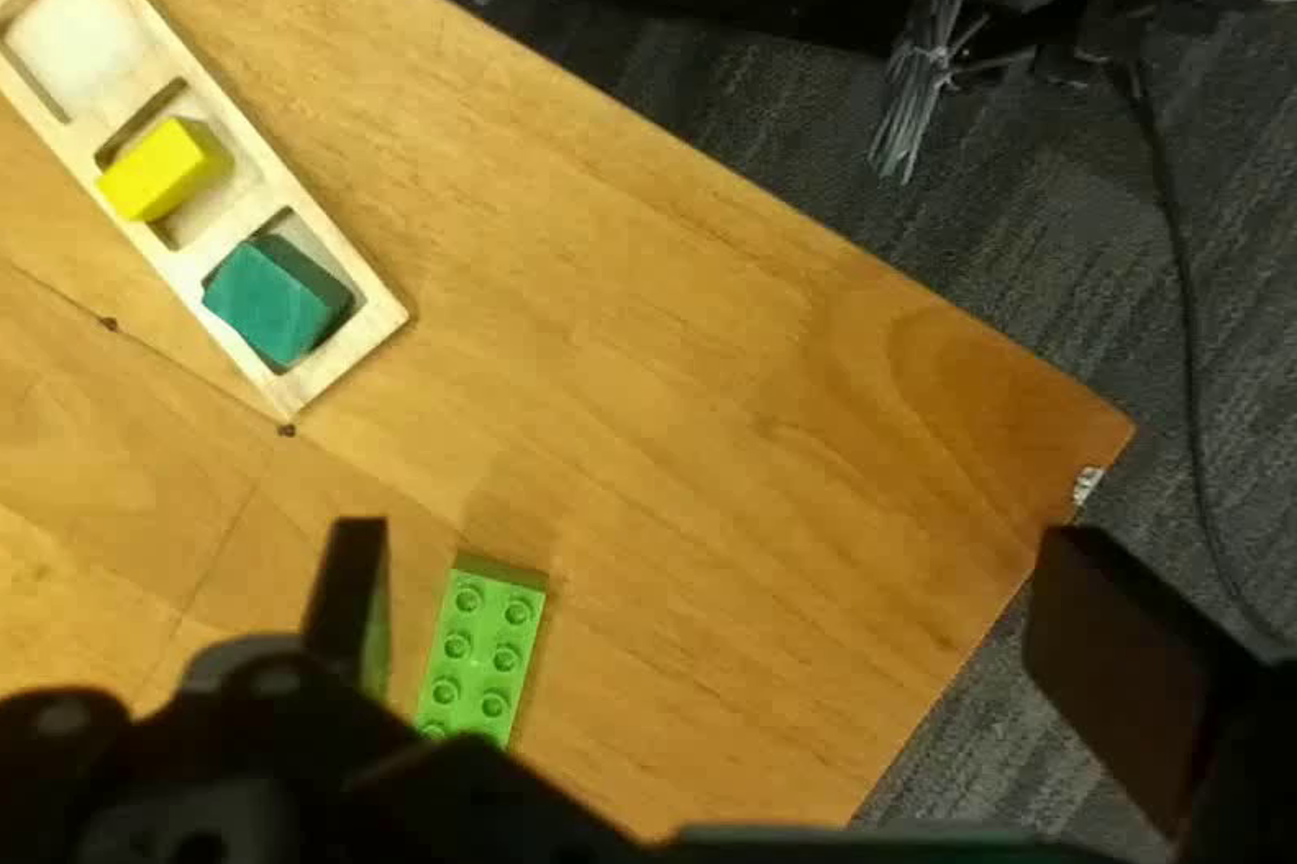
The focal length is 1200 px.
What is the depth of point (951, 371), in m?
0.373
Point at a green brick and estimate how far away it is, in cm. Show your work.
Location: (481, 651)
Opposite edges: (433, 639), (531, 663)
Apparent size = √((531 − 433)² + (663 − 639)²) = 101 px
Real size ≈ 3.2 cm
Depth = focal length × real size / apparent size = 1200 × 3.2 / 101 = 38.0 cm
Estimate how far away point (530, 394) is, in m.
0.385
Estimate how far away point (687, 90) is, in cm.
121.1
